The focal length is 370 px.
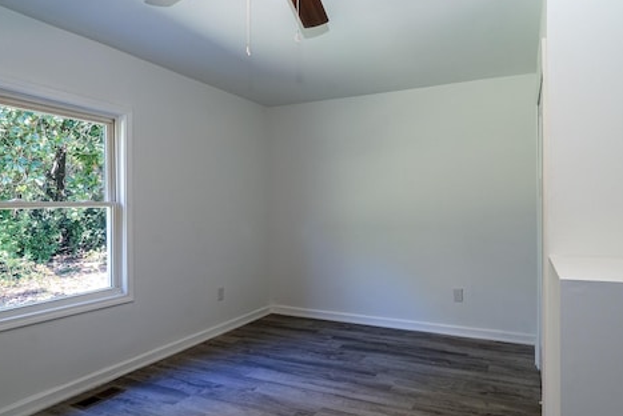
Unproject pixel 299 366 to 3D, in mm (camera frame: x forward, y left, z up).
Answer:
(3031, 82, -1293)

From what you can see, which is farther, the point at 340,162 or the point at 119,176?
the point at 340,162

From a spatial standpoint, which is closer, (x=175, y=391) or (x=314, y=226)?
(x=175, y=391)

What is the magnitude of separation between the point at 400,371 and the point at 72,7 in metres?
3.32

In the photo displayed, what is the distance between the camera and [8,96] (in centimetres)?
250

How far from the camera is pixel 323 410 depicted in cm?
236

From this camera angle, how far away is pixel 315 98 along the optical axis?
4.17 metres

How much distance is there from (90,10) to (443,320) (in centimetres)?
378

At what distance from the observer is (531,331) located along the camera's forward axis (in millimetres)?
3248

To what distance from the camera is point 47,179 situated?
271 centimetres

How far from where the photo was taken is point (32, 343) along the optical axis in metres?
2.53

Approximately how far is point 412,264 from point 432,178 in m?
0.93

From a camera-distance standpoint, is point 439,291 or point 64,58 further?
point 439,291

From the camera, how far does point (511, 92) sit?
10.9 ft

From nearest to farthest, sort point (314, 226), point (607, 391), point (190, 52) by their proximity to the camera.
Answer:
point (607, 391) < point (190, 52) < point (314, 226)

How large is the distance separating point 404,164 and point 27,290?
3263 mm

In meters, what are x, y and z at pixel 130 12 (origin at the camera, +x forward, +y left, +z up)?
(2.37, 1.10, 1.20)

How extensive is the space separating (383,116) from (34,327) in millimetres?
3404

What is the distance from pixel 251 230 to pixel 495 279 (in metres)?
2.70

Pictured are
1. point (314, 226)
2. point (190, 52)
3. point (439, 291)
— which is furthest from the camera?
point (314, 226)

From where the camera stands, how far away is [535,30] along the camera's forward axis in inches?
93.0

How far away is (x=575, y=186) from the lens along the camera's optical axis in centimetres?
154

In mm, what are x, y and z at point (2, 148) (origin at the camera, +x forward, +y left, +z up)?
(2487, 1913, 372)
